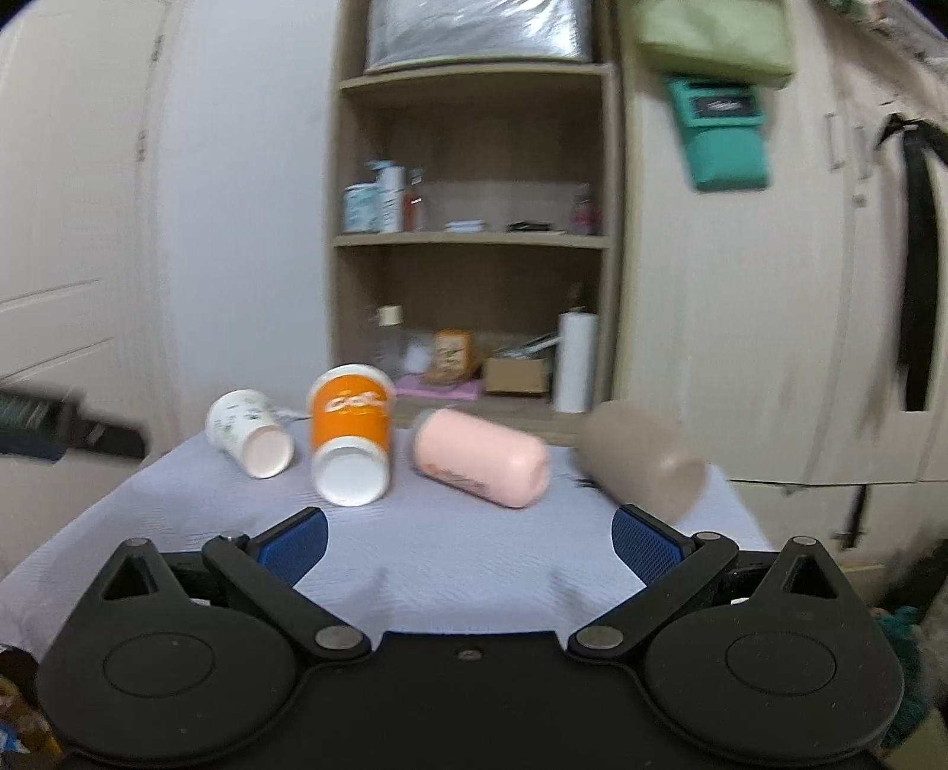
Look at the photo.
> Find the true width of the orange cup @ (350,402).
Around 68 mm.
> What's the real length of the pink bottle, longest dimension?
Around 119 mm.
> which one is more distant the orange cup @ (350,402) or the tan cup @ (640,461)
The orange cup.
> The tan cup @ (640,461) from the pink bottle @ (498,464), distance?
Around 110 mm.
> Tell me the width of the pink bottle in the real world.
Around 59 mm.
